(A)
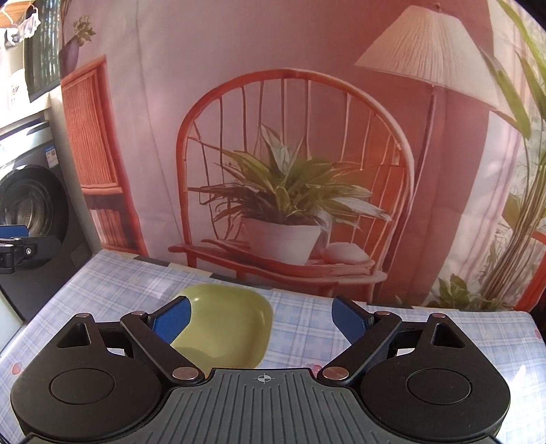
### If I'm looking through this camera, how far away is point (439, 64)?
around 22.2cm

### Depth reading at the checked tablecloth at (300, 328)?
around 33.1cm

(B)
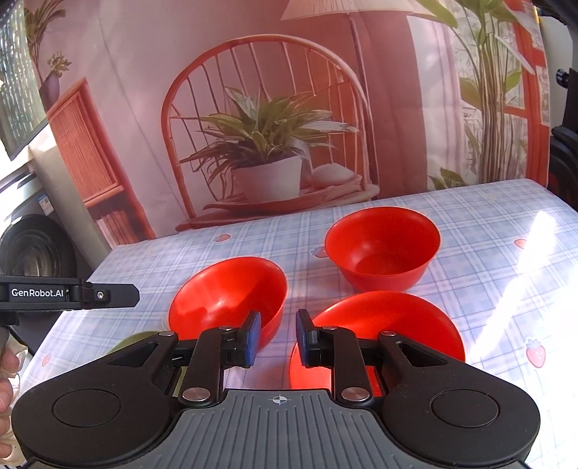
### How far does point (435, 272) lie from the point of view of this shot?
around 25.4cm

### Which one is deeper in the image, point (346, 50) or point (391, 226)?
point (346, 50)

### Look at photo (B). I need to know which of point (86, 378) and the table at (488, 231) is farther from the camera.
the table at (488, 231)

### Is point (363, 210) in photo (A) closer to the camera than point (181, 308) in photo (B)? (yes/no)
no

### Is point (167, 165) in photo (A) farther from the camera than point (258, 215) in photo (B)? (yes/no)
no

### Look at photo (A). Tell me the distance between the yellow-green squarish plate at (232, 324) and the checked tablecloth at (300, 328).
around 9.3cm

